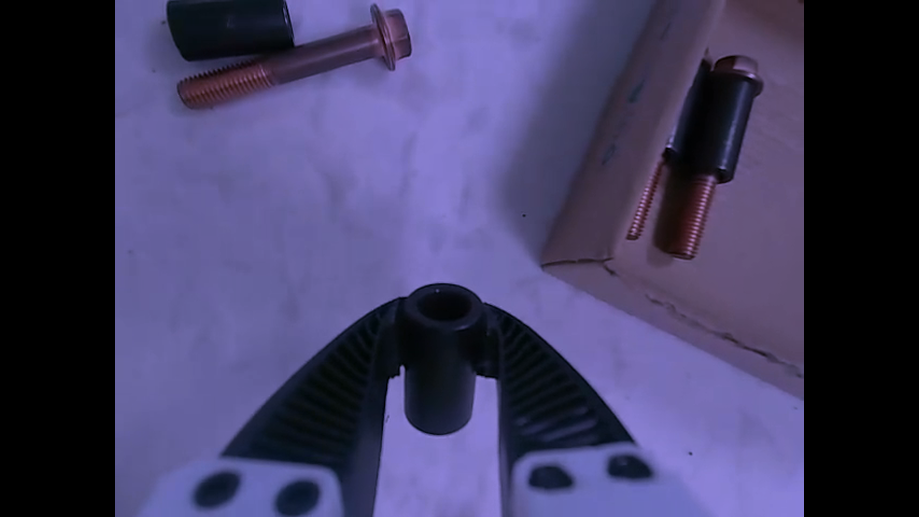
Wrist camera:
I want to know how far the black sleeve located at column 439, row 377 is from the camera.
12.2 cm.
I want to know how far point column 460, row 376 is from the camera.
12.3 cm.
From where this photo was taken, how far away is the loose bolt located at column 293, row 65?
15.0 cm.
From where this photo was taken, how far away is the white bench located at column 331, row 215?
15.8 cm.
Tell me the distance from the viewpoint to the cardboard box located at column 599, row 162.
15.5 cm.
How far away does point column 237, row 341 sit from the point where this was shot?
15.0 cm.
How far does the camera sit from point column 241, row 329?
15.1 cm.
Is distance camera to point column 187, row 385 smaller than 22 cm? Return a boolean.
True
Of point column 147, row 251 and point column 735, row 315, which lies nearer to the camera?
Point column 147, row 251.
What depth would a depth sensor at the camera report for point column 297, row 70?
15.1 cm.
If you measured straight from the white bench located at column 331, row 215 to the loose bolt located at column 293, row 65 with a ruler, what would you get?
4.7 cm.
